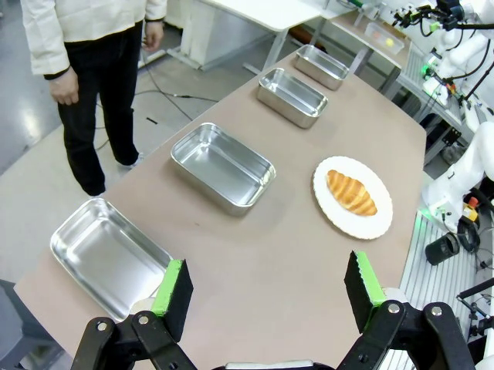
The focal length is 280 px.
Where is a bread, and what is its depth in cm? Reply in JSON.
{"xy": [350, 193], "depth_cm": 59.5}
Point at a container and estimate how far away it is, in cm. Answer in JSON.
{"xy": [225, 169], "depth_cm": 57.4}
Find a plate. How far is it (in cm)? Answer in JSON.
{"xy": [360, 227], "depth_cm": 58.0}
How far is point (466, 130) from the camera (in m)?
1.371
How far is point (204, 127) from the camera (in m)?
0.558
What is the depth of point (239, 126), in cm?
65.7
